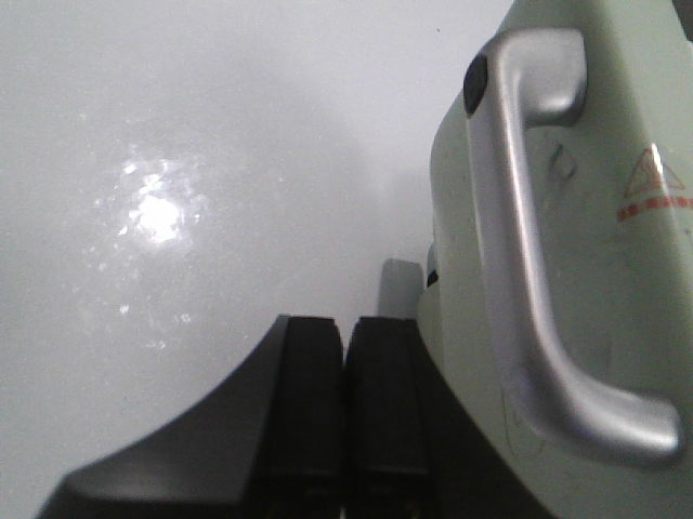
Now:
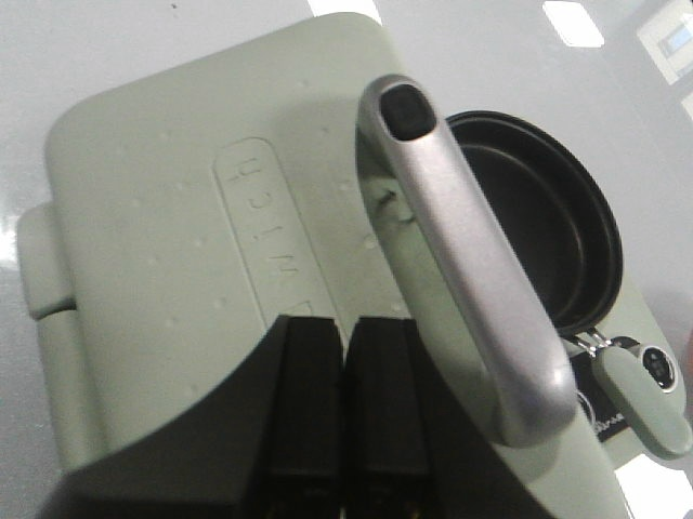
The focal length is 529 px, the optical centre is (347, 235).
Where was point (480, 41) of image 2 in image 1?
out of view
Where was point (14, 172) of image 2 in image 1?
[392, 176]
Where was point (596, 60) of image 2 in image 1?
out of view
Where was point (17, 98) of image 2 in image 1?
[400, 127]
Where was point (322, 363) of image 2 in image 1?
on the gripper
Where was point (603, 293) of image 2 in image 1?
out of view
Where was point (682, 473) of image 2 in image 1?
out of view
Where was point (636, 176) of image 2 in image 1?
out of view
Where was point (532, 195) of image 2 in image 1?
out of view
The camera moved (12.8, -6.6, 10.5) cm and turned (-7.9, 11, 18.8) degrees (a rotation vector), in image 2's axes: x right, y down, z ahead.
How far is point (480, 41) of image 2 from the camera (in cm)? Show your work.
Match in image 1: out of view, so can't triangulate
Depth by eye ≈ 58.2 cm
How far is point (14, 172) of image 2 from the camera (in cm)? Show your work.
Match in image 1: (392, 176)
Lens distortion: small
With the camera's turn undone = (392, 176) rotated by (7.9, -11, -18.8) degrees = (257, 106)
Parallax in x = 257 - 14 = 243 px
Pixels from centre = 257 - 347 = -90 px
Depth = (focal length * move right - pixels from centre * move ahead) / parallax = (529 * 12.8 - (-90) * 10.5) / 243 = (6771.2 - (-945)) / 243 = 7716.2 / 243 = 31.8 cm
